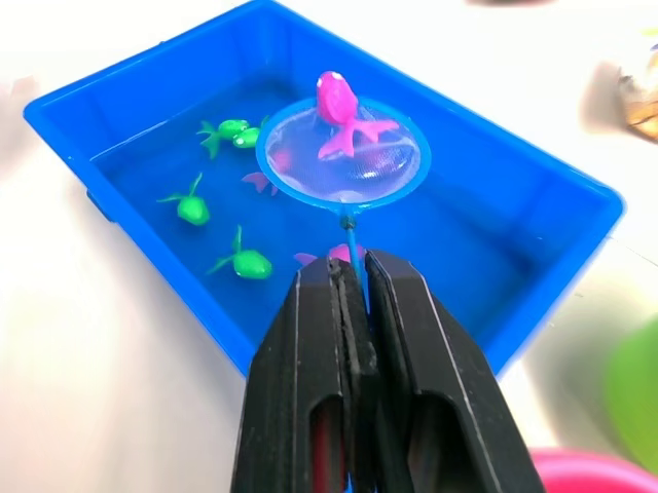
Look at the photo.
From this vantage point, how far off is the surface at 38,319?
It's roughly 25.5 cm from the lens.

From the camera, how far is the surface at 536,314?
Maybe 17.7 cm.

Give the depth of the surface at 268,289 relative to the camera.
I'd say 23.8 cm.

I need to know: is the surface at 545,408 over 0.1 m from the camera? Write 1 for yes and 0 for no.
1

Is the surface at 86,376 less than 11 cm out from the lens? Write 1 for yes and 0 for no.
0

